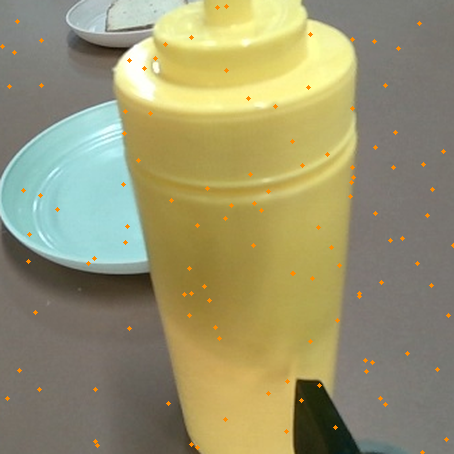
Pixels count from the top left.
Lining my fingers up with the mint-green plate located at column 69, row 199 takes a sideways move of 65 millimeters to the left.
